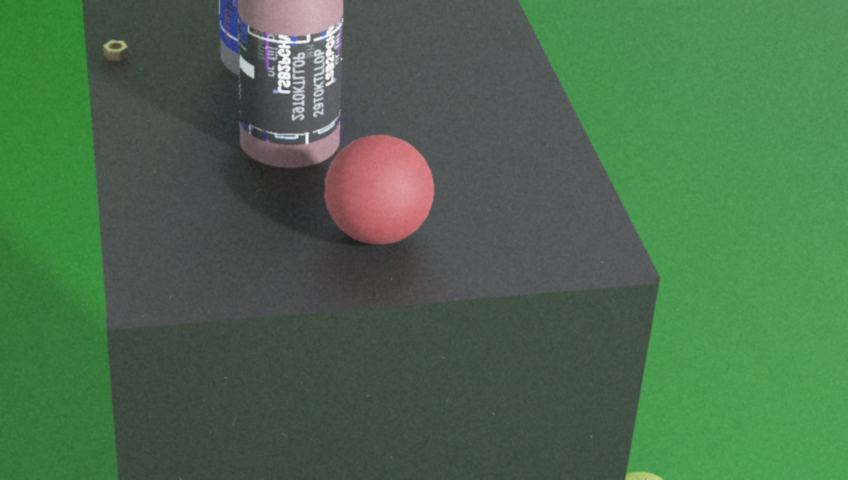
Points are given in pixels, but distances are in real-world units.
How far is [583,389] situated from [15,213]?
1.369 meters

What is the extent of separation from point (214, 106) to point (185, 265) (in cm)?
15.4

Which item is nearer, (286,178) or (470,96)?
(286,178)

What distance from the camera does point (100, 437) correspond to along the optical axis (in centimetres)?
178.4

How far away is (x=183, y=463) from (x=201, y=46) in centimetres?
28.8

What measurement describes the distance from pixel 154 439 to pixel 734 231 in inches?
56.13

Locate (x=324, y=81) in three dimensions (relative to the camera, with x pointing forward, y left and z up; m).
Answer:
(0.896, 0.054, 0.086)

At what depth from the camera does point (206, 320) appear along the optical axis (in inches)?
31.77

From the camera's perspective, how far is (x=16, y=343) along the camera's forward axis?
6.240 feet

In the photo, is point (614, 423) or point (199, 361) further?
point (614, 423)

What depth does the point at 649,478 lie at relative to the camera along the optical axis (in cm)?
167.6

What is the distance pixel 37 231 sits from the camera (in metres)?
2.078

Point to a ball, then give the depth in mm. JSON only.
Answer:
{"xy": [379, 189], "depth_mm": 828}

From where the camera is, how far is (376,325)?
2.721 ft

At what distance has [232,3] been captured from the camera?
0.971 meters

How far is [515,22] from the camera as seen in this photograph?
106.9 centimetres

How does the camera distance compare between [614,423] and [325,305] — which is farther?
[614,423]

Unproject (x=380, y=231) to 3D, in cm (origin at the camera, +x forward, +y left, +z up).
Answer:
(83.9, 2.2, 0.4)
